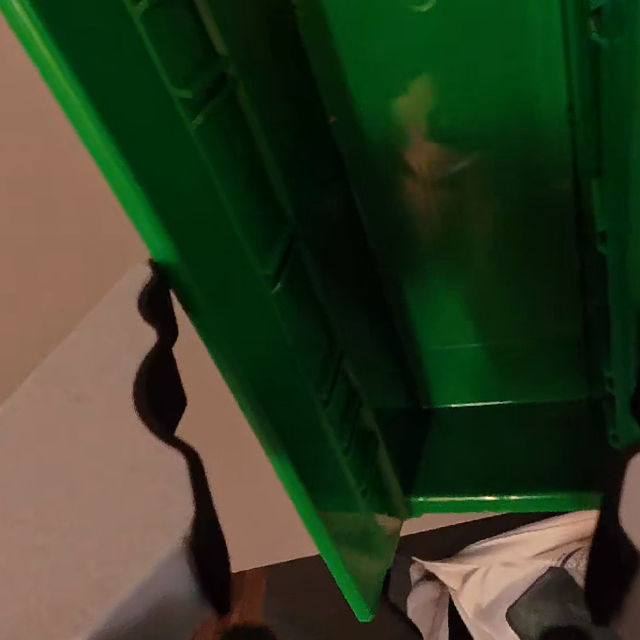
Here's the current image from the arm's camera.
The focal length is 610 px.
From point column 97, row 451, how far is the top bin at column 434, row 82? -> 14 cm
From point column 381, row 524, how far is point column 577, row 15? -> 17 cm
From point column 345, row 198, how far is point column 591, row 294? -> 8 cm
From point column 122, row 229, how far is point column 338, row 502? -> 20 cm
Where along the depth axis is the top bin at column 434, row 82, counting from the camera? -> 17 cm
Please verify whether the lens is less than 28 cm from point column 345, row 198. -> yes
